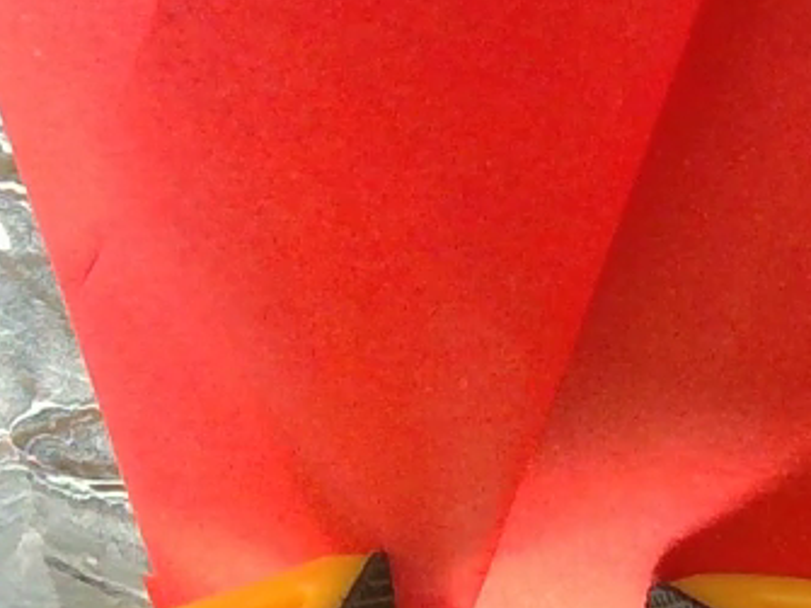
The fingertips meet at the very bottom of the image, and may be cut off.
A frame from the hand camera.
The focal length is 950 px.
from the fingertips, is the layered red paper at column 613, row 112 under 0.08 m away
Yep.
